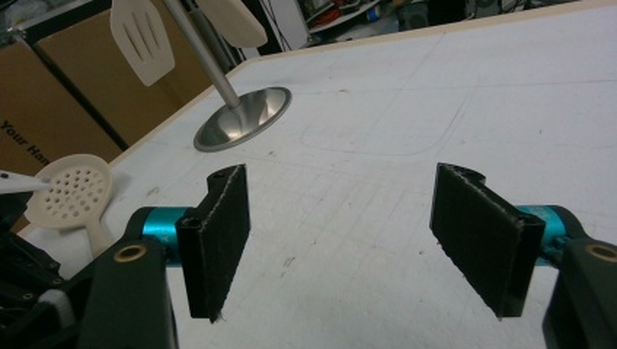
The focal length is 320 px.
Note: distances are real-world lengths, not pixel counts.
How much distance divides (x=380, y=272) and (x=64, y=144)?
1933mm

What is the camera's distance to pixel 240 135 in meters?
0.38

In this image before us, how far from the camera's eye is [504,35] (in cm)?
31.9

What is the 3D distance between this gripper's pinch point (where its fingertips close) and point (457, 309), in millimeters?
89

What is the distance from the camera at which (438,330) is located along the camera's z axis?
0.467 feet

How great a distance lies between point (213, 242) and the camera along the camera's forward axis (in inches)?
2.94

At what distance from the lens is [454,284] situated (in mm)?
155

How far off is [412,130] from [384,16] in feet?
9.29

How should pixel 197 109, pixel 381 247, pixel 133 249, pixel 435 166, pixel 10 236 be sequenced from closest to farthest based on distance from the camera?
pixel 133 249 → pixel 381 247 → pixel 435 166 → pixel 10 236 → pixel 197 109

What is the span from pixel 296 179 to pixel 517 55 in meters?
0.23

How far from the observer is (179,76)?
192.5 cm

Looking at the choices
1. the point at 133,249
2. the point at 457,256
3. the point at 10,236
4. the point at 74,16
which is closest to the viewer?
the point at 133,249

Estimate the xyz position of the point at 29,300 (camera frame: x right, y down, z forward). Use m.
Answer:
(-0.188, 0.085, 0.211)

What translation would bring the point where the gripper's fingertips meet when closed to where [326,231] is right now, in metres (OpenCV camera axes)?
(0.003, 0.033, 0.102)

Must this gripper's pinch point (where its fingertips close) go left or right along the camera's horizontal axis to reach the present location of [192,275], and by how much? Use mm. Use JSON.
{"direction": "left", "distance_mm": 35}

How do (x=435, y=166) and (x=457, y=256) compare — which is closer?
(x=457, y=256)

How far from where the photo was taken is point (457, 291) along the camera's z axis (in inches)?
5.98

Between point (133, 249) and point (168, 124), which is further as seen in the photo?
point (168, 124)

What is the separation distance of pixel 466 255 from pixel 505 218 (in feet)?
0.06

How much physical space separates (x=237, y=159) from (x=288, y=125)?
2.69 inches

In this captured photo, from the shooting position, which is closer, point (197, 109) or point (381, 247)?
point (381, 247)

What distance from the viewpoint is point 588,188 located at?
0.17m

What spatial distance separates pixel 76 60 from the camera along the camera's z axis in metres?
1.57

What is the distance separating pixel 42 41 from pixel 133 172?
1577 mm

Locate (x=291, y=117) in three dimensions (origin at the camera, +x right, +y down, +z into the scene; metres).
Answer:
(-0.020, -0.067, 0.373)

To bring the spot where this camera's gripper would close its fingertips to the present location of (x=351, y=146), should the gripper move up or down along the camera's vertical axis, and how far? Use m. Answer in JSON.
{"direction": "up", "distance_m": 0.031}

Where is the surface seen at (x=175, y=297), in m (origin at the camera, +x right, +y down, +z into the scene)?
(-0.095, 0.088, 0.224)
